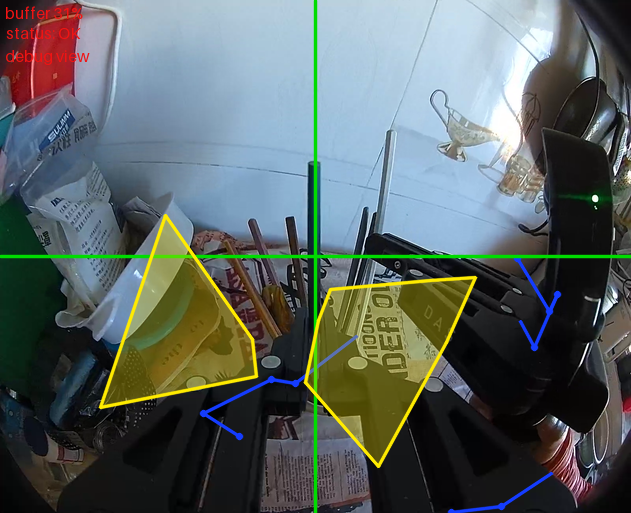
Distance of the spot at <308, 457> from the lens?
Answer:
around 21.4 centimetres
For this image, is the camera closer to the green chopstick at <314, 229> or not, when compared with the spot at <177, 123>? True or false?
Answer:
true
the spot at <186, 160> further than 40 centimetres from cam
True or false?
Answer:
false
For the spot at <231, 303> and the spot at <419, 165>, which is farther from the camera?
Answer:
the spot at <231, 303>
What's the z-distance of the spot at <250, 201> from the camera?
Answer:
around 31.2 centimetres
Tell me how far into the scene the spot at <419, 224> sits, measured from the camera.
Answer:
around 35.8 centimetres
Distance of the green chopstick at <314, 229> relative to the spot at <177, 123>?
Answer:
around 23.5 centimetres
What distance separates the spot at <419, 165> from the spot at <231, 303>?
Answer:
around 32.6 centimetres
